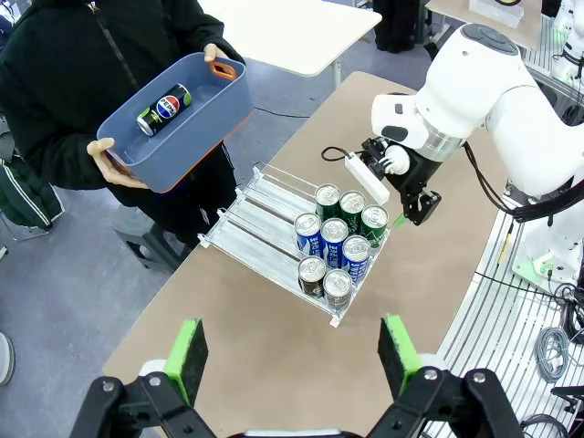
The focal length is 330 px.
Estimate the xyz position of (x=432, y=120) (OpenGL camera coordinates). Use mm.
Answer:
(163, 117, -351)

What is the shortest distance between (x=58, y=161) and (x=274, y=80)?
2.167 m

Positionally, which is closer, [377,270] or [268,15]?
[377,270]

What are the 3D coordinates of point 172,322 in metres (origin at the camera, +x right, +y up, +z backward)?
(-0.276, -0.233, -0.693)

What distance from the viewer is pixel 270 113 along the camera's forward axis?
7.537 feet

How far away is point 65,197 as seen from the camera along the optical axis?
2145mm

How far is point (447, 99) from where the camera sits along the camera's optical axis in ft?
1.046

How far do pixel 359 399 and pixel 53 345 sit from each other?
1951 millimetres

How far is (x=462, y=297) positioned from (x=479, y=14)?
58.34 inches

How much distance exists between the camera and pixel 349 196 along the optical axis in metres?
0.637

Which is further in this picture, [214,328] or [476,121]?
[214,328]

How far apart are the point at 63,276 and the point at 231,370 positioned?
1830 millimetres

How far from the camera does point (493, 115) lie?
0.314 metres

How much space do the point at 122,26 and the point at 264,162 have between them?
5.078ft

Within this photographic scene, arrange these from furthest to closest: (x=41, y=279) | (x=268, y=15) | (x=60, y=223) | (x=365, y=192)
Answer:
1. (x=60, y=223)
2. (x=41, y=279)
3. (x=268, y=15)
4. (x=365, y=192)

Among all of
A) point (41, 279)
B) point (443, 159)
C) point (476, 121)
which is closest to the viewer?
point (476, 121)

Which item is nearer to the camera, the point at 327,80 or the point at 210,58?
the point at 210,58

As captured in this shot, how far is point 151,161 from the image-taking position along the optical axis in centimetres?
49.9

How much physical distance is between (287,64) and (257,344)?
95.0cm

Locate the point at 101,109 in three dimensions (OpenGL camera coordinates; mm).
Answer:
(-418, 241, -602)

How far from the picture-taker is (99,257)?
183.6 cm

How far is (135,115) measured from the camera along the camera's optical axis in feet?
1.967

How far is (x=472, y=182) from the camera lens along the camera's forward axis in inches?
30.76
